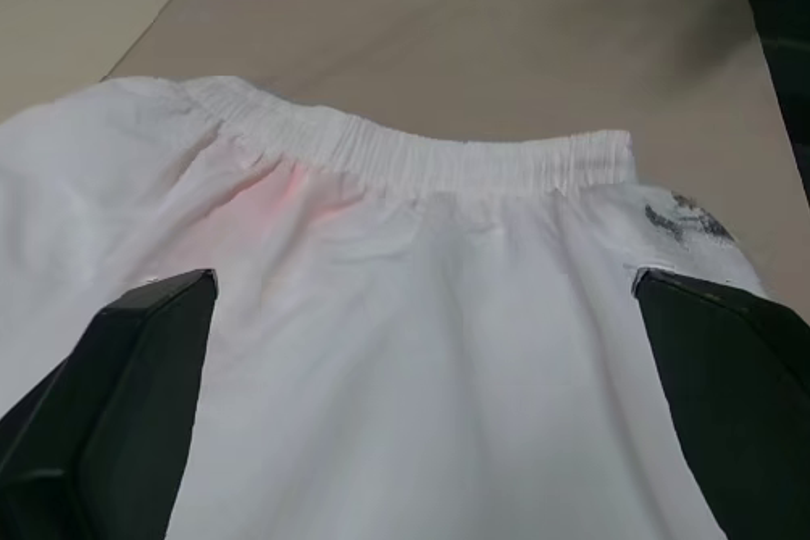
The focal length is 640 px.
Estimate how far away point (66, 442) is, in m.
0.061
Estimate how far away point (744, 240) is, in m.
0.261
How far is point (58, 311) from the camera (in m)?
0.247
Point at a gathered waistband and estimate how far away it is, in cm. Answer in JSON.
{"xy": [320, 136], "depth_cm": 29.3}
